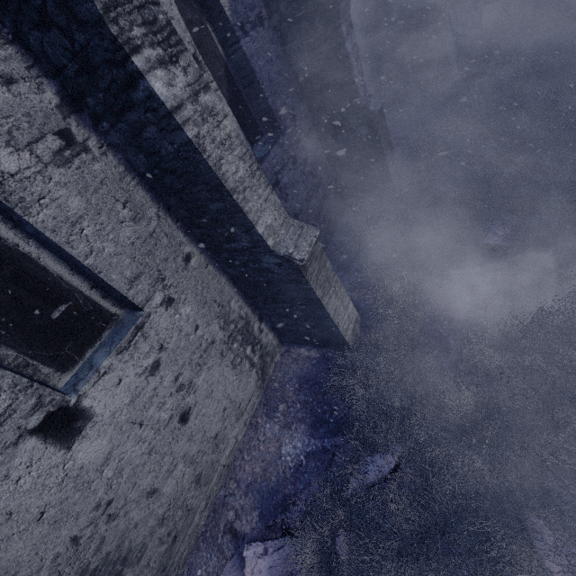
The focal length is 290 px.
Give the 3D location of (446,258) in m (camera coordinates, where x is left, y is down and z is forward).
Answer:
(-2.79, -0.51, 5.06)

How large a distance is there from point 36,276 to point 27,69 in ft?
6.11

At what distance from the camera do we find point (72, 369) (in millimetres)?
3148

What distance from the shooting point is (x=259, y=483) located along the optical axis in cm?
412

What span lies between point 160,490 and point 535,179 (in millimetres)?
7609

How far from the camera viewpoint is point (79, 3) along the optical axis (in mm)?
2029

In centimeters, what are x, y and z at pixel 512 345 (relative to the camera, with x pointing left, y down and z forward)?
(-291, 74, 374)

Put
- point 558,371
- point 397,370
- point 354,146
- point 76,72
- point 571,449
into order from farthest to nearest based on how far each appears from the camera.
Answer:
point 354,146 > point 397,370 > point 558,371 > point 571,449 > point 76,72

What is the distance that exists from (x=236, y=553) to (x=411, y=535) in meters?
2.27

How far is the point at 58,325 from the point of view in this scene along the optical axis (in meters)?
3.04

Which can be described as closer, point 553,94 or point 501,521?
point 501,521

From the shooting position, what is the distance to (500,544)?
244 centimetres

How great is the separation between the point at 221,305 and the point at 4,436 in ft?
8.44

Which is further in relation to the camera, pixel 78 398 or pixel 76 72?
pixel 78 398

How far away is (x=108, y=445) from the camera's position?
10.1ft

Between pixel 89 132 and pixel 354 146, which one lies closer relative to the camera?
pixel 89 132

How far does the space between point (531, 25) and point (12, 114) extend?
14550 mm

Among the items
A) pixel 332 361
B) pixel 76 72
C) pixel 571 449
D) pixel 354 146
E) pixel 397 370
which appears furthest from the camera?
pixel 354 146

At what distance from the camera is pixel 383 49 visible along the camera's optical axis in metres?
10.1

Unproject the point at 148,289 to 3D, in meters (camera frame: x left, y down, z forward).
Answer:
(1.67, 0.02, 3.43)

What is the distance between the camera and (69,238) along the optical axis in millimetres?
2797

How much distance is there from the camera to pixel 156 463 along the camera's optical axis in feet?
11.5

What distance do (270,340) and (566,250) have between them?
465cm
